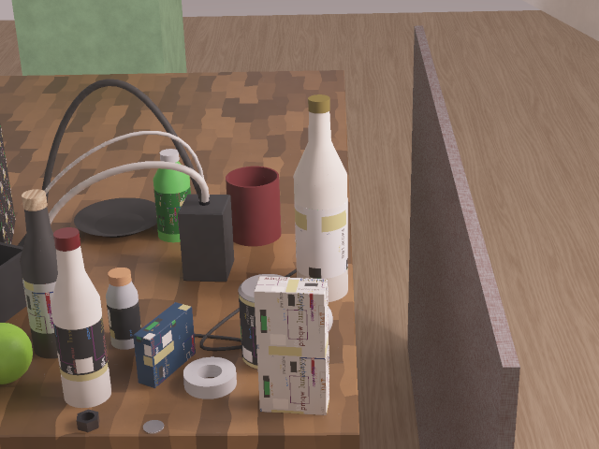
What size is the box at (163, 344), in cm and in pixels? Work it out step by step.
Real span ≈ 9.9 cm
Edges: (137, 367), (192, 320)
Apparent span = √((192 - 137)² + (367 - 320)²) = 72 px
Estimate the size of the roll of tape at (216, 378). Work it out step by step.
Real span ≈ 6.7 cm
Edges: (183, 378), (236, 378)
Apparent span = 236 - 183 = 53 px
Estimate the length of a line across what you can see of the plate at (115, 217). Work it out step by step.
Real span ≈ 13.7 cm
Edges: (74, 222), (156, 214)
Apparent span = √((156 - 74)² + (222 - 214)²) = 82 px
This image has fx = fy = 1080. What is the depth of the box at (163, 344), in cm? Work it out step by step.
Distance = focal length · real span / apparent span = 1080 · 9.9 / 72 = 148.5 cm
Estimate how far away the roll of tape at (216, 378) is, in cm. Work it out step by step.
Distance = focal length · real span / apparent span = 1080 · 6.7 / 53 = 136.5 cm
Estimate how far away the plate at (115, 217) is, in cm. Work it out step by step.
Distance = focal length · real span / apparent span = 1080 · 13.7 / 82 = 180.4 cm
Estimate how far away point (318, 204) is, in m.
1.508
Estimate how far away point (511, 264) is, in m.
3.289
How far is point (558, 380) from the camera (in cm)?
273.2
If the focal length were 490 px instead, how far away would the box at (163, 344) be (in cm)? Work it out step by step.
Distance = focal length · real span / apparent span = 490 · 9.9 / 72 = 67.4 cm
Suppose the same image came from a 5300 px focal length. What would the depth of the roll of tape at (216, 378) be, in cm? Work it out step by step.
Distance = focal length · real span / apparent span = 5300 · 6.7 / 53 = 670.0 cm
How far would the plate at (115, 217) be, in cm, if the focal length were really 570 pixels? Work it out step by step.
Distance = focal length · real span / apparent span = 570 · 13.7 / 82 = 95.2 cm
